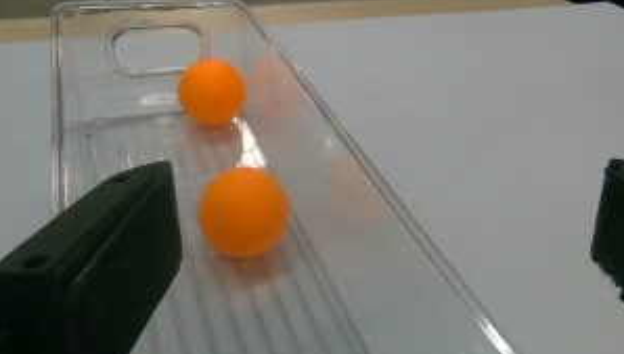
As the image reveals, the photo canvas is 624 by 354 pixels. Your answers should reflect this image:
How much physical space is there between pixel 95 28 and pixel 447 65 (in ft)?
0.920

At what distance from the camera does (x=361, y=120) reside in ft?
1.044

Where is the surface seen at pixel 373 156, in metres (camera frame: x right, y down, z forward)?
(0.040, -0.014, 0.290)

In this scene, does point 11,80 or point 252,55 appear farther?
point 11,80

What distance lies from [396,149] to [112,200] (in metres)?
0.238

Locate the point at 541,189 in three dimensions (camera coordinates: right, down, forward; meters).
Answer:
(0.145, 0.008, 0.280)

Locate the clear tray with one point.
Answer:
(84, 109)

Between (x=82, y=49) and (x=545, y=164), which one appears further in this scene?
(x=545, y=164)

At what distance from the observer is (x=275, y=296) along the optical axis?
0.206 metres

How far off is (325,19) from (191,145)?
0.289 metres

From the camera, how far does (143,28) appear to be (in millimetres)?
261

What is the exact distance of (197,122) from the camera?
0.277 meters

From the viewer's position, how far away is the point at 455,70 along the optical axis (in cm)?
39.1

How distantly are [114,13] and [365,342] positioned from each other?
213 millimetres

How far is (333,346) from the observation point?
0.626 feet

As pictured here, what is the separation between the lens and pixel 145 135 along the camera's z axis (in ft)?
0.917

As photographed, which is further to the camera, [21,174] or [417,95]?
[417,95]

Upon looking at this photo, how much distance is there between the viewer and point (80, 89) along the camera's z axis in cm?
27.0
